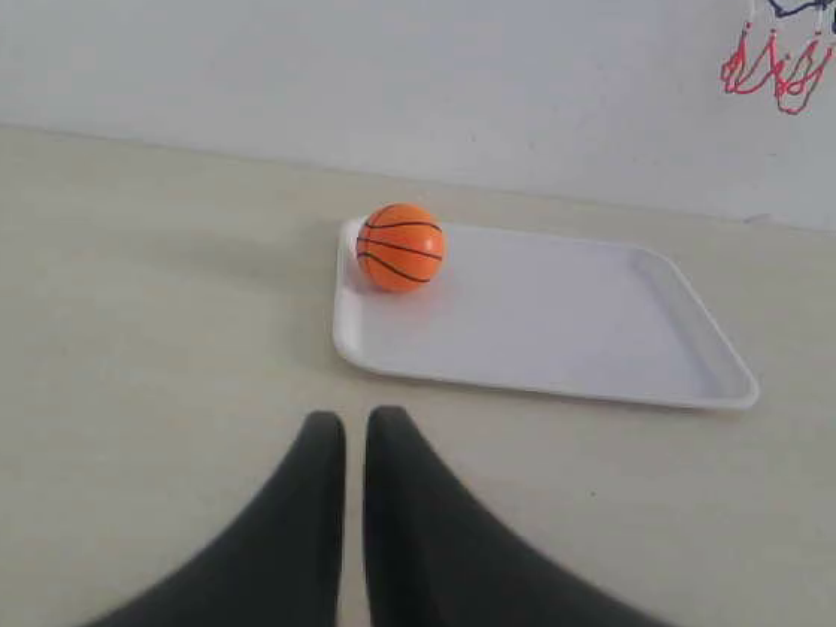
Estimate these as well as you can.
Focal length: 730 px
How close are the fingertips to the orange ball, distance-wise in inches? 14.4 inches.
